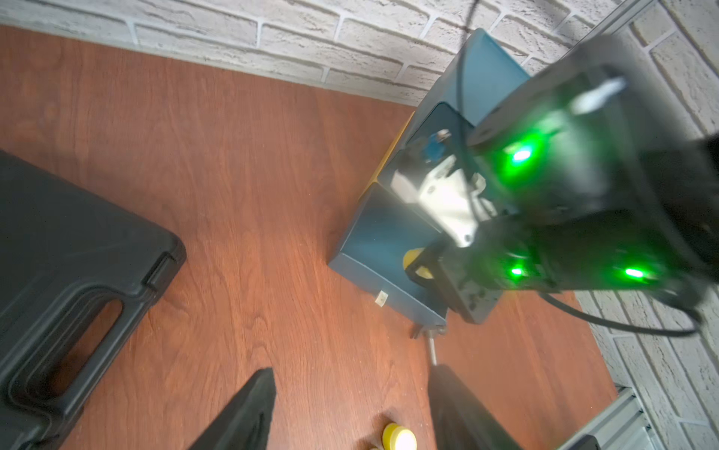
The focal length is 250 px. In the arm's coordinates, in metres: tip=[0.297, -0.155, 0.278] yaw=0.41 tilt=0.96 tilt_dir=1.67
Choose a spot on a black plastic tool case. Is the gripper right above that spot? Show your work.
Black plastic tool case: pixel (83, 255)
Spot straight below the gripper: (271, 360)
Gap right in the picture: about -0.185 m
Gap up in the picture: about 0.085 m
Picture right, in the arm's axes = (cos(yaw), sin(yaw)) = (cos(0.41), sin(0.41)) = (0.917, 0.399)
Picture up, in the arm's axes = (-sin(yaw), cos(yaw)) = (-0.399, 0.917)
Move = gap right * picture right + gap up * picture up = -0.185 * (0.917, 0.399) + 0.085 * (-0.399, 0.917) = (-0.204, 0.004) m
Goal = tip + move = (0.297, -0.155) + (-0.204, 0.004) = (0.093, -0.151) m
Distance to move = sqrt((-0.204)^2 + 0.004^2) = 0.204 m
Lined up (within 0.02 m)? 0.204 >= 0.02, so no
